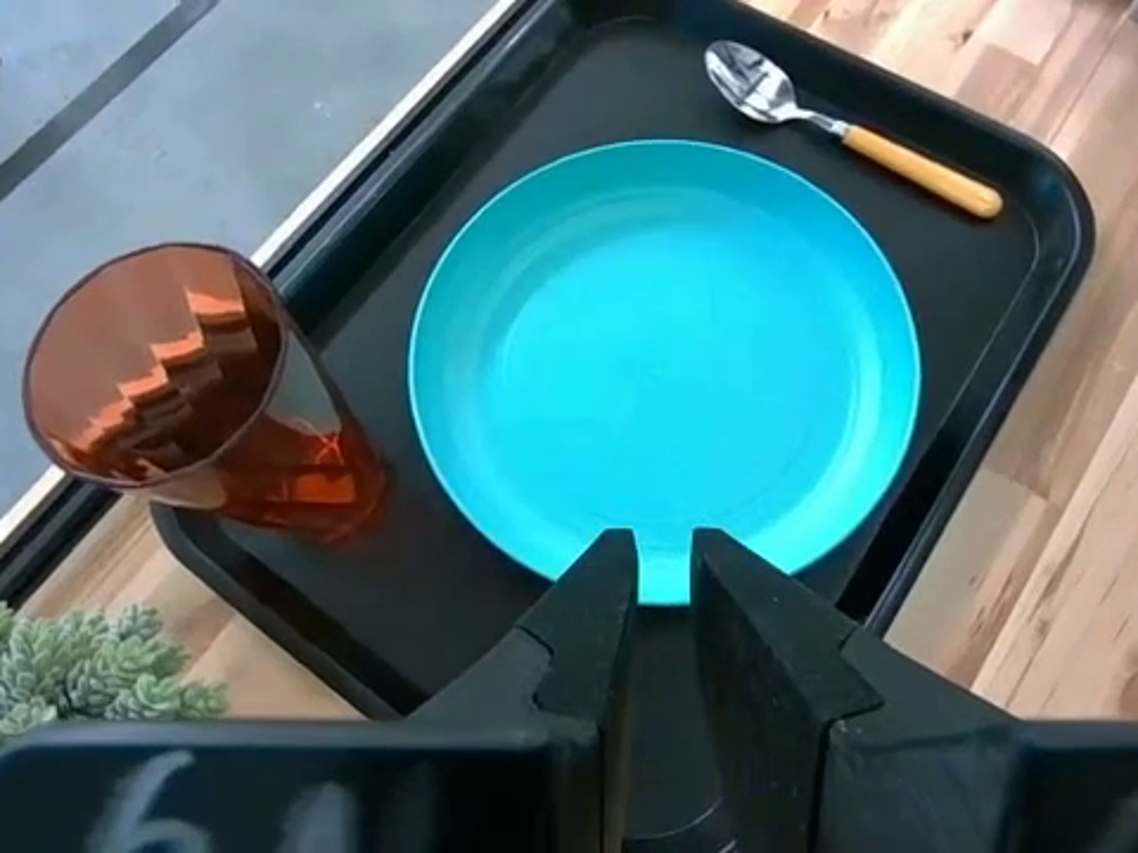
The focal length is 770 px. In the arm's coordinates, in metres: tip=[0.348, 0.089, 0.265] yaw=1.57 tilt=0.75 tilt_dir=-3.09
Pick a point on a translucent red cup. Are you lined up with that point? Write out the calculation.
Translucent red cup: at (193, 389)
Spot straight below the gripper: (653, 699)
Gap right in the image ≈ -0.184 m
Gap up in the image ≈ 0.111 m
Image right, in the arm's axes = (cos(yaw), sin(yaw)) = (cos(1.57), sin(1.57)) = (0.001, 1.000)
Image up, in the arm's axes = (-sin(yaw), cos(yaw)) = (-1.000, 0.001)
Move = gap right * image right + gap up * image up = -0.184 * (0.001, 1.000) + 0.111 * (-1.000, 0.001) = (-0.111, -0.184) m
Target = tip + move = (0.348, 0.089) + (-0.111, -0.184) = (0.237, -0.095) m
Distance to move = sqrt((-0.111)^2 + (-0.184)^2) = 0.215 m
Lined up (within 0.02 m)? 0.215 >= 0.02, so no
